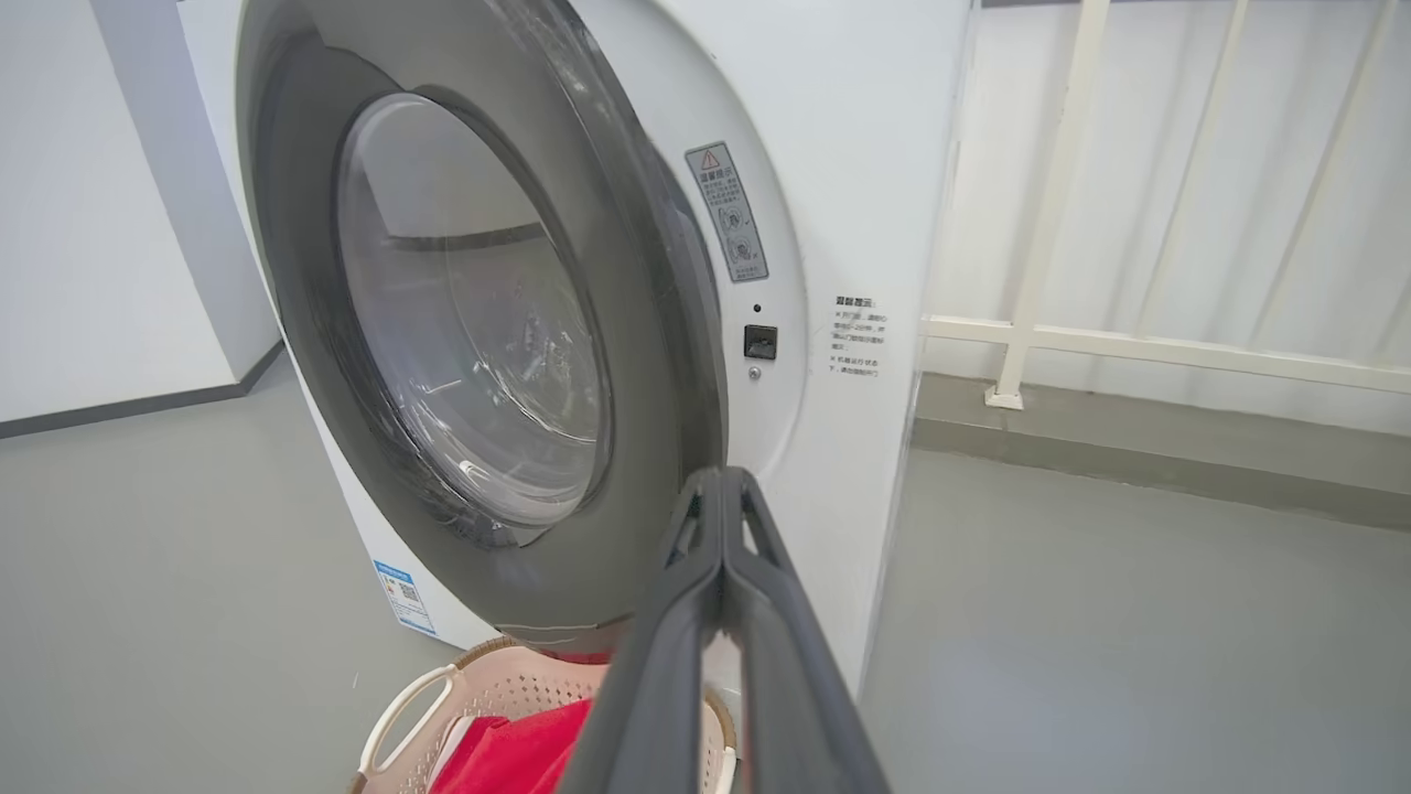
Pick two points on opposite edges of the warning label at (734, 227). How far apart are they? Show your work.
True size ≈ 8.4 cm
Opposite edges: (704, 146), (755, 280)
Size in the image = sqrt((755 - 704)^2 + (280 - 146)^2) = 143 px
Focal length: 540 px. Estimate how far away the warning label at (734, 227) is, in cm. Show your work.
Distance = focal length * true size / size in the image = 540 * 8.4 / 143 = 31.7 cm
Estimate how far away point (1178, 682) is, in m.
0.661
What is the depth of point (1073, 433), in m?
1.088
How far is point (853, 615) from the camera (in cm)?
41.2
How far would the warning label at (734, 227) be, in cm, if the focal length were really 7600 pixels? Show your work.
Distance = focal length * true size / size in the image = 7600 * 8.4 / 143 = 446.4 cm
